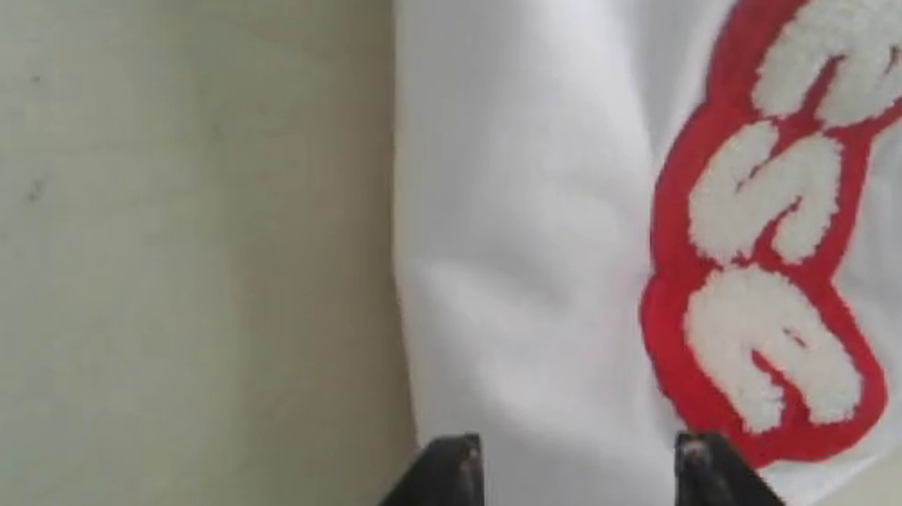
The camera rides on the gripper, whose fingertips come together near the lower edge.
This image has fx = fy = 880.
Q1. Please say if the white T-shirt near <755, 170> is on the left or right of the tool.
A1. right

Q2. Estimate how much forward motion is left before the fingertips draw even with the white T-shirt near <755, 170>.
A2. roughly 90 millimetres

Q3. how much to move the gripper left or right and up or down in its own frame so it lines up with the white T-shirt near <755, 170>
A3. 40 millimetres to the right, then 23 millimetres up

